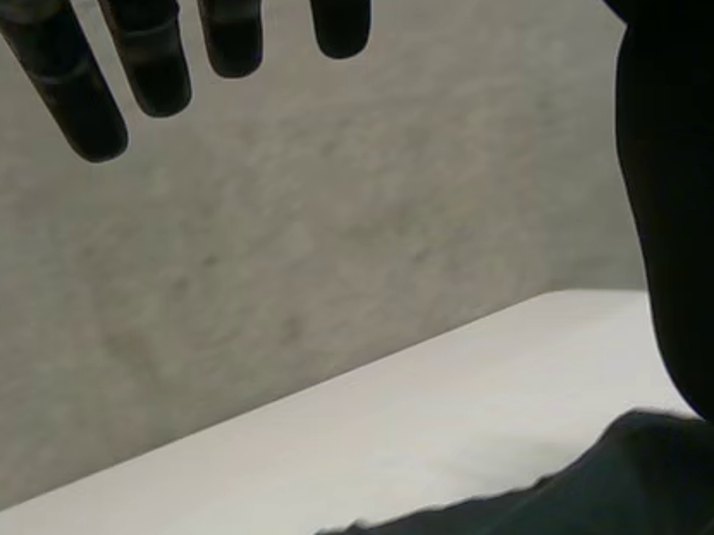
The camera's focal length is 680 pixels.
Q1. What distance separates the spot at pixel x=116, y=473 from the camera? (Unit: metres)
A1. around 0.620 m

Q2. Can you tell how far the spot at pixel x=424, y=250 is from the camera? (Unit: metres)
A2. around 0.873 m

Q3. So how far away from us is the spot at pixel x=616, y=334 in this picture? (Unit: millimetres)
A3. around 707 mm

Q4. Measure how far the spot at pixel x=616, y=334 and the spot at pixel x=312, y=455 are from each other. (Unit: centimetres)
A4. around 35.5 cm

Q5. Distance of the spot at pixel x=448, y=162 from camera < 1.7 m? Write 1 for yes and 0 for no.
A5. 1

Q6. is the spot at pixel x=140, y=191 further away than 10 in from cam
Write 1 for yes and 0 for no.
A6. 1

